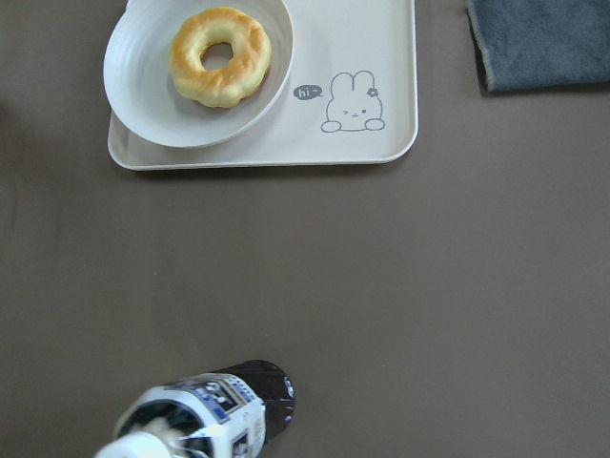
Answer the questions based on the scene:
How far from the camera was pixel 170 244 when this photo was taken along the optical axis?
0.425 metres

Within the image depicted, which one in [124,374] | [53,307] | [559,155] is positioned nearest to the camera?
[559,155]

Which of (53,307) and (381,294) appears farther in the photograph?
(53,307)

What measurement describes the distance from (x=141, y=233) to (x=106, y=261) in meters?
0.045

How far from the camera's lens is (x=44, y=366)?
1.377 ft

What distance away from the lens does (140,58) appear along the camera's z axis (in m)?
0.468

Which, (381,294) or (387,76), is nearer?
(381,294)

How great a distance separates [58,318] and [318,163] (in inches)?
11.54

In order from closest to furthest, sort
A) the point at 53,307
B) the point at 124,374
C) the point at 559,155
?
the point at 559,155, the point at 124,374, the point at 53,307

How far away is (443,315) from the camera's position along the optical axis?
368 mm

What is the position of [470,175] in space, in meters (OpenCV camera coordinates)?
(0.145, -0.046, 0.389)

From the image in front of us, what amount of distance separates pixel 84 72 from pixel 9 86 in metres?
0.096

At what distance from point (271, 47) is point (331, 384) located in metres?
0.322

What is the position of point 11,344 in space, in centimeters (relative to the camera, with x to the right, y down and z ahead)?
(-28.9, 11.5, 43.1)

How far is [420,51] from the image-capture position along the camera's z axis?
0.423 m

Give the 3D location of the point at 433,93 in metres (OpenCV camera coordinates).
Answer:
(0.118, -0.126, 0.411)

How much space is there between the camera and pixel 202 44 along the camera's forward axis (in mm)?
436

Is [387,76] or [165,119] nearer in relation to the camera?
[387,76]

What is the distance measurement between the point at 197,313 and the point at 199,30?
0.898ft

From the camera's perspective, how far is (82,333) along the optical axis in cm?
42.1

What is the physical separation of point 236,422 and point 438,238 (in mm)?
228

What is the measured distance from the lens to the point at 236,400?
0.850 ft

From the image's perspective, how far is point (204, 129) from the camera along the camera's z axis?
43.8 cm
